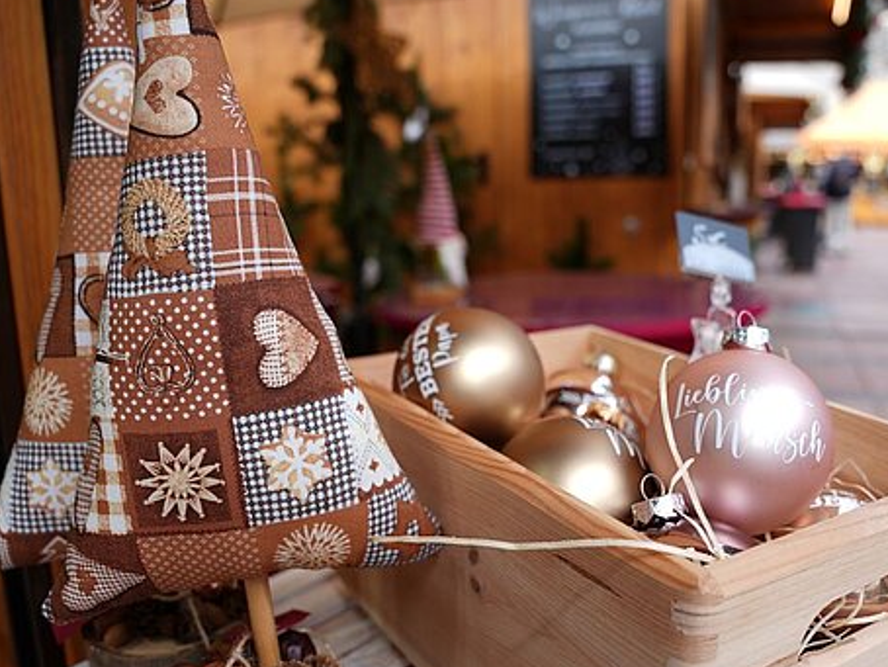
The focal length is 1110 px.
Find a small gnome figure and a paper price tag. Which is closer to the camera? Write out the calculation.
Small gnome figure: at (441, 222), depth ≈ 178.0 cm
Paper price tag: at (712, 247), depth ≈ 70.8 cm
Comparison: 70.8 < 178.0
Closer: paper price tag
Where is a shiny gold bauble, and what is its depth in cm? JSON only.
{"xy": [472, 372], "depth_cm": 64.2}
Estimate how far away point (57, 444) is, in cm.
58.2
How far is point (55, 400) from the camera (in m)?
0.581
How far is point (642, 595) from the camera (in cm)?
46.2
